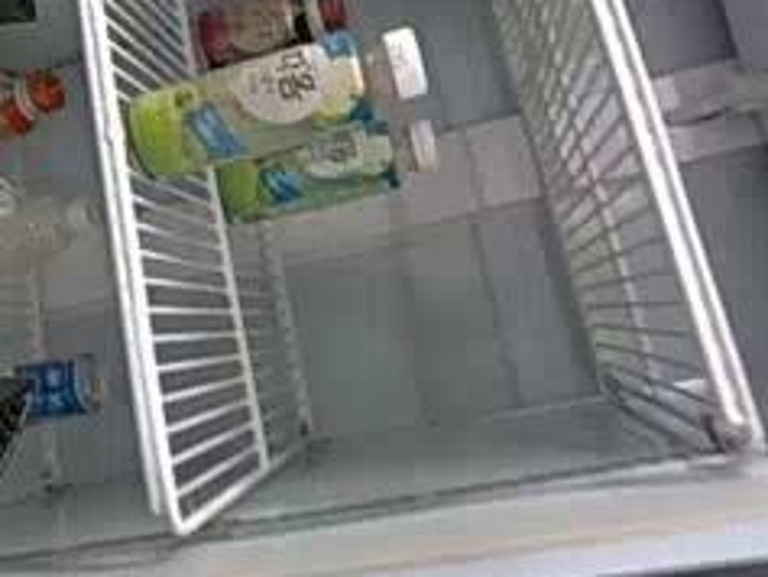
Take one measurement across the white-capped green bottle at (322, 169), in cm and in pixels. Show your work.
Real size ≈ 17.4 cm
Edges: (220, 194), (435, 143)
Apparent size = √((435 - 220)² + (194 - 143)²) = 221 px
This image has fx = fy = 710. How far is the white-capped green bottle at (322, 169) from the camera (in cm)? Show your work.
Distance from the camera = focal length × real size / apparent size = 710 × 17.4 / 221 = 55.9 cm
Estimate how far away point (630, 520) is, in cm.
28.5
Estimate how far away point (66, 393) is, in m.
0.574
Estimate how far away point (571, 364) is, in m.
0.646
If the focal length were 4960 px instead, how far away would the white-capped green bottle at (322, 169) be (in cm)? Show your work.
Distance from the camera = focal length × real size / apparent size = 4960 × 17.4 / 221 = 390.5 cm
